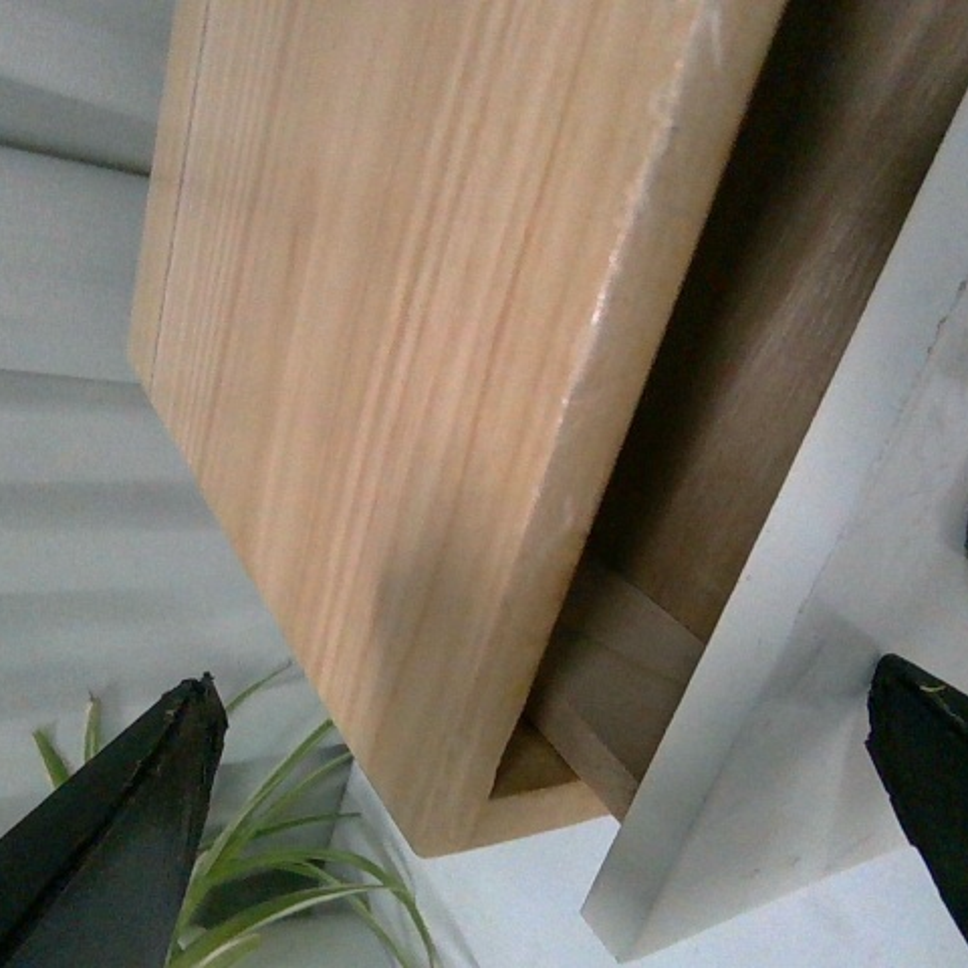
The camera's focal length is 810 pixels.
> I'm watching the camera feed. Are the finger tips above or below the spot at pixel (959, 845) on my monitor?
Above
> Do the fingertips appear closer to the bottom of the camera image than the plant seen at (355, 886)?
No
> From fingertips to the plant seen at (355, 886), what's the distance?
Around 17.5 inches
